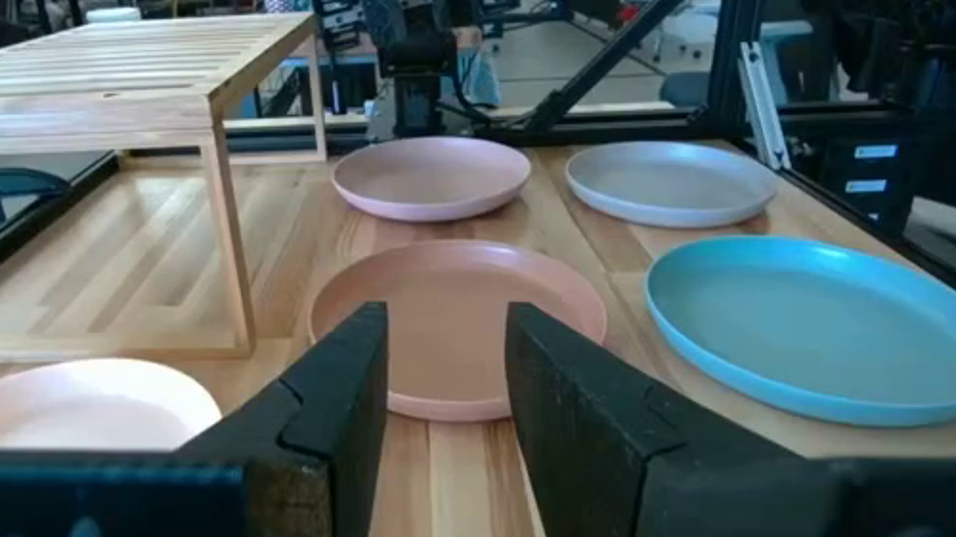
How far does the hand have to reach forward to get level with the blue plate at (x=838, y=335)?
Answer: 23.3 centimeters
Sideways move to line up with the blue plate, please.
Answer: Right 25.8 centimeters
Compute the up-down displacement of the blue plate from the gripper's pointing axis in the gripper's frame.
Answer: Down 13.7 centimeters
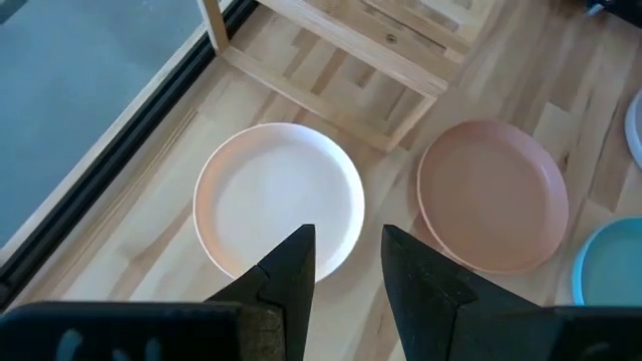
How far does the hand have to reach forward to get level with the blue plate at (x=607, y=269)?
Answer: 23.6 centimeters
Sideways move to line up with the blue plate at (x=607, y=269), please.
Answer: Right 33.5 centimeters
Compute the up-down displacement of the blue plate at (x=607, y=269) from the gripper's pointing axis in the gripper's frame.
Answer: Down 17.6 centimeters
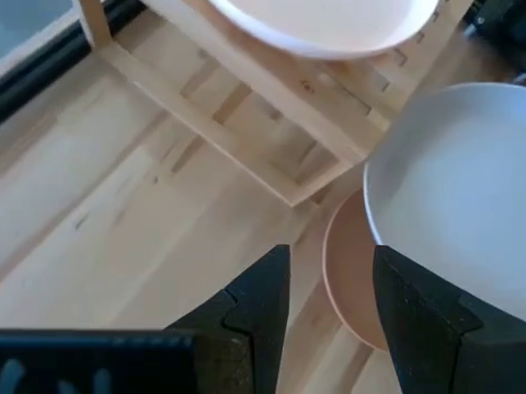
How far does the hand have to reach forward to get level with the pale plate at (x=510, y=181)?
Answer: 21.4 centimeters
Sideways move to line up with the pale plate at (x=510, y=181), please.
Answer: Right 17.9 centimeters
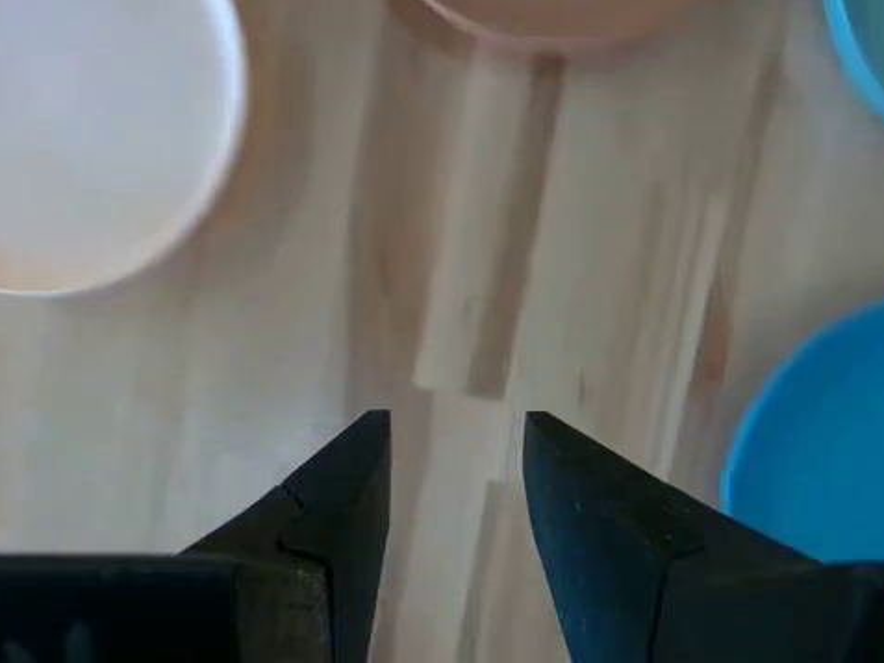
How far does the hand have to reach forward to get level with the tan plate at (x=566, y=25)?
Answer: 20.1 centimeters
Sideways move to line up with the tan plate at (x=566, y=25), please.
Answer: Right 5.8 centimeters
